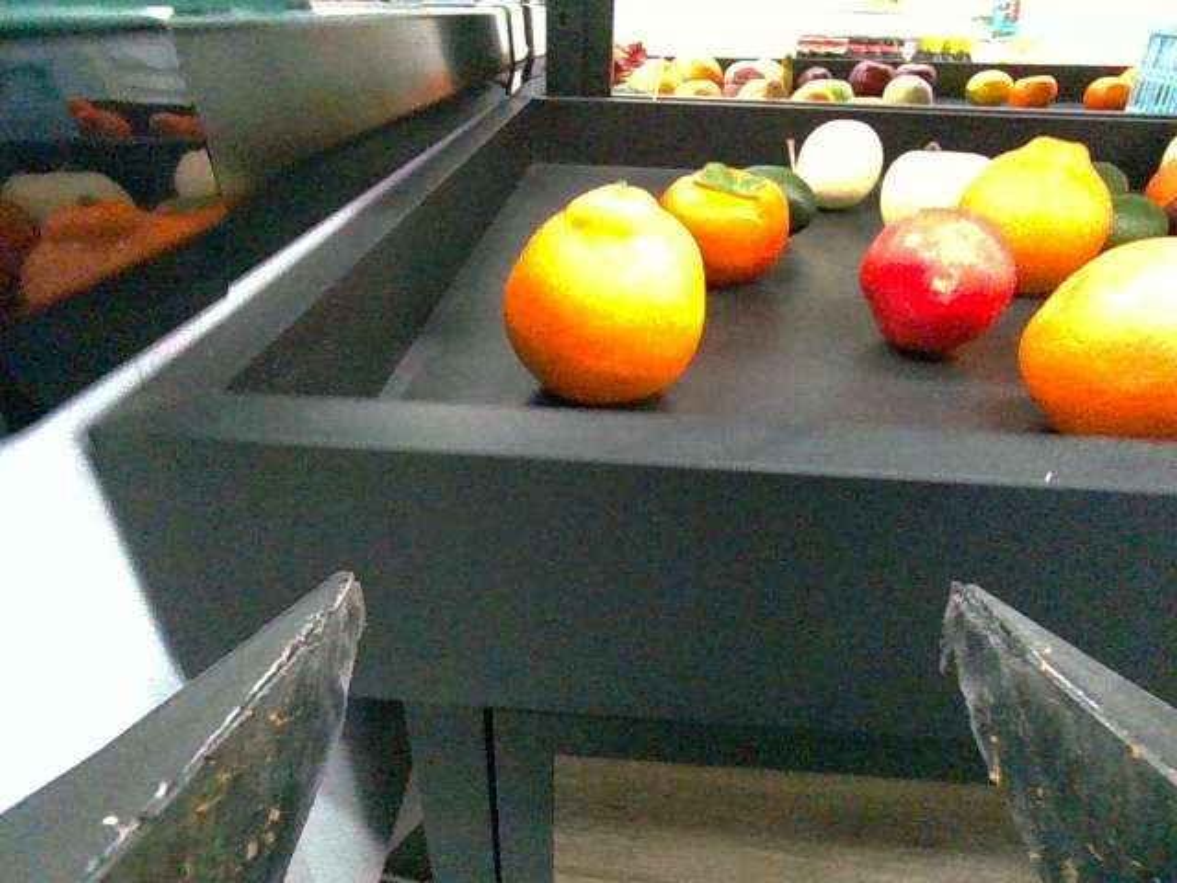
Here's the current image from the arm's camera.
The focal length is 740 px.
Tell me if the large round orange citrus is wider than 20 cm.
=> No.
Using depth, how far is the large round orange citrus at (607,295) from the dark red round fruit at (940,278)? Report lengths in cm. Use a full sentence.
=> Taking depth into account, the large round orange citrus and the dark red round fruit are 17.8 cm apart.
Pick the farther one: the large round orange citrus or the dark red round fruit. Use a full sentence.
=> Comparing the dark red round fruit and the large round orange citrus, the more distant object is the dark red round fruit.
